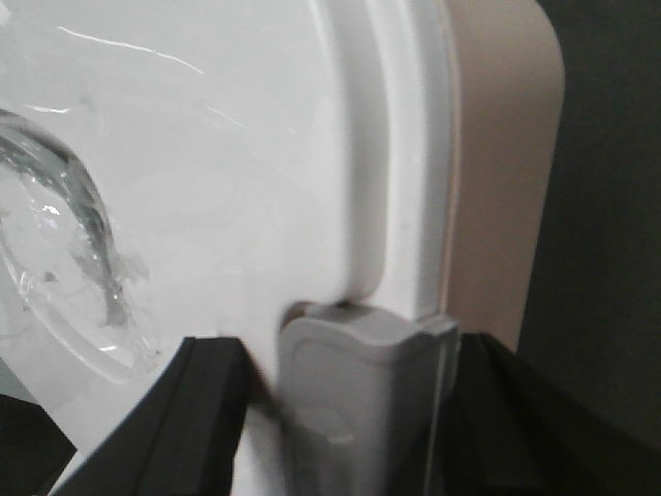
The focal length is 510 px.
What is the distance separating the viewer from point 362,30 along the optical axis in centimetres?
7.9

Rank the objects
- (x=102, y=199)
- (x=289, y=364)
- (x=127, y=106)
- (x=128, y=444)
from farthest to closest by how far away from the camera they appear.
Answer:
(x=102, y=199) > (x=127, y=106) > (x=289, y=364) > (x=128, y=444)

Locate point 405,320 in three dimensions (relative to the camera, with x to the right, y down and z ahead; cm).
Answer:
(1.3, 1.6, 8.8)

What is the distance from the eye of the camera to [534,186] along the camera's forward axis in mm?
105

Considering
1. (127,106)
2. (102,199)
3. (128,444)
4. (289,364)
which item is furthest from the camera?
(102,199)

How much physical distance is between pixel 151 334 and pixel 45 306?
6.5 centimetres

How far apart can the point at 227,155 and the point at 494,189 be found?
0.171 feet

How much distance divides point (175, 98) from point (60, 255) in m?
0.086

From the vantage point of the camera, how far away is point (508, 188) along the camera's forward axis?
0.098m

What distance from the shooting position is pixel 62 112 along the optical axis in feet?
0.470

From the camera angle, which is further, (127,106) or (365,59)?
(127,106)

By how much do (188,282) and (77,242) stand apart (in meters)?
0.049

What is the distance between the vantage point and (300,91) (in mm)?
85

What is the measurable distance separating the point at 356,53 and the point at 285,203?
3.0 centimetres

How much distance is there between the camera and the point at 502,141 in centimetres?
9.0

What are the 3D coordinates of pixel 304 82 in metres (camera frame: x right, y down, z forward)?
(-0.004, -0.024, 0.084)

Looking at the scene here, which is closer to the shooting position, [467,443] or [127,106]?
[467,443]

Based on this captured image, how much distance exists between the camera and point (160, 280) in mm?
138

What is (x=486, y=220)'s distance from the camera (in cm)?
9.7

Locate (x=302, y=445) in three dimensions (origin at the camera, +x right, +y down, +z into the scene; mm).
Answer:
(-5, 42, 101)

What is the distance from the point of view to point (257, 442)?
0.113m
